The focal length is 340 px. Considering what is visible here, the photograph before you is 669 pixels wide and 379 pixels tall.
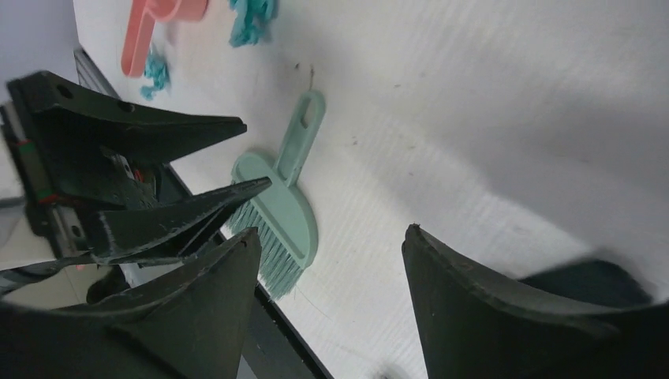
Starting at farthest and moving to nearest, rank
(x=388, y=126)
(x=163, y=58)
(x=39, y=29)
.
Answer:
(x=39, y=29) → (x=163, y=58) → (x=388, y=126)

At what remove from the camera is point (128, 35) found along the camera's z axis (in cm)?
34.4

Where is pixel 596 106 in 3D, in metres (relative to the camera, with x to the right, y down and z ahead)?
(0.104, -0.032, 0.131)

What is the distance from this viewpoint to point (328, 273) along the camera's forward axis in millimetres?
279

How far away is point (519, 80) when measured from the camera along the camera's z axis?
0.482ft

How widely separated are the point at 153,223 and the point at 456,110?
6.48 inches

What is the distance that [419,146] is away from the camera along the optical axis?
19.0cm

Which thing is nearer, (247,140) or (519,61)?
(519,61)

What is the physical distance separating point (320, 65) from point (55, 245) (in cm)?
17.5

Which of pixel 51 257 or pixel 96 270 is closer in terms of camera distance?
pixel 51 257

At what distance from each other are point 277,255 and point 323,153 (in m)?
0.12

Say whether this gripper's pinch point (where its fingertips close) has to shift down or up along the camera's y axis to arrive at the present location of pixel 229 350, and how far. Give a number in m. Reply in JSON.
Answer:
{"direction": "down", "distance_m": 0.033}

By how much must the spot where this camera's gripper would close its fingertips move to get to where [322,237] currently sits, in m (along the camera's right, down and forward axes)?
(-0.006, 0.021, 0.123)

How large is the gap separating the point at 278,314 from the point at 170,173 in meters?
0.26

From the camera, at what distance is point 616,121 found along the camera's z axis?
0.418 ft

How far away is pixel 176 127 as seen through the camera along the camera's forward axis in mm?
213

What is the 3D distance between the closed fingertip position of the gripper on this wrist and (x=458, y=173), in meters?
0.08

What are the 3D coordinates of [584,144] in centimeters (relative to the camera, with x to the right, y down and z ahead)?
(10.3, -1.8, 13.6)

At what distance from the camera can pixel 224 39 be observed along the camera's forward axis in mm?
298

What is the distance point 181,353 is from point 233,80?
27.2 cm

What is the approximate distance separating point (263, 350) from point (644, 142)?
1.357 ft

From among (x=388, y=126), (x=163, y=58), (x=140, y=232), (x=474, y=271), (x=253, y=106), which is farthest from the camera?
(x=163, y=58)

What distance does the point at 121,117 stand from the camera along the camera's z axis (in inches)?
7.33

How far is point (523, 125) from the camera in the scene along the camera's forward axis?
0.492ft

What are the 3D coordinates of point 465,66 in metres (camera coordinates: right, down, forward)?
(0.064, -0.058, 0.161)

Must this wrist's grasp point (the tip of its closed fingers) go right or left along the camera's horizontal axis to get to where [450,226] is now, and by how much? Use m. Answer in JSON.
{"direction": "right", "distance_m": 0.068}

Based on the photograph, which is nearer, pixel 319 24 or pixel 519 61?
pixel 519 61
